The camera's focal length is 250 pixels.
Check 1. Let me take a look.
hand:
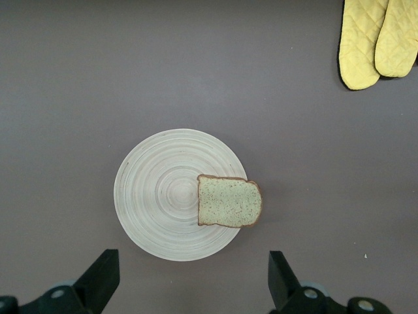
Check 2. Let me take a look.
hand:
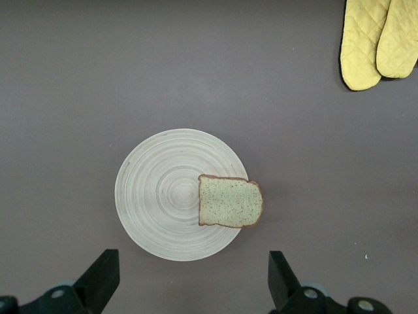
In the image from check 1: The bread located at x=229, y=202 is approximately 13.9cm in width.
